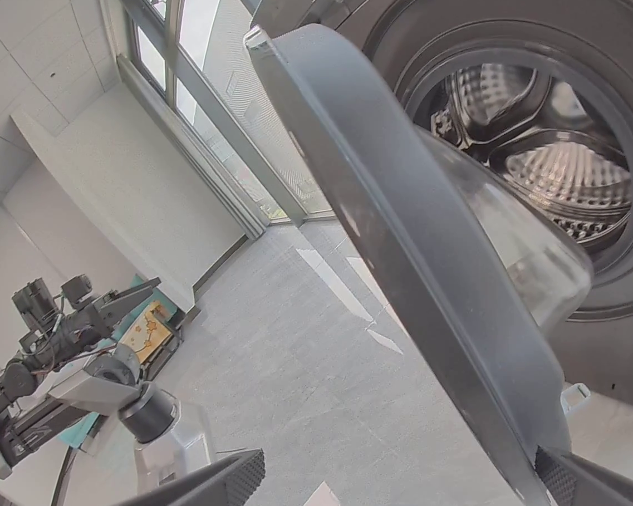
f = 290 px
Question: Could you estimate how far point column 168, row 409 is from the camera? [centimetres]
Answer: Looks like 44.3 cm.

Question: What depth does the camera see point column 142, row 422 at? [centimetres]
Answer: Its depth is about 40.1 cm.

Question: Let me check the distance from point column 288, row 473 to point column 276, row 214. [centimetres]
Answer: Around 285.4 cm.

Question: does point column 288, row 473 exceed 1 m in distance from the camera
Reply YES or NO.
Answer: NO

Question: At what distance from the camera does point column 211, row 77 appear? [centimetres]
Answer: It's roughly 228.6 cm from the lens.

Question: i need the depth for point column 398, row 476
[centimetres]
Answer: The depth is 50.0 cm.

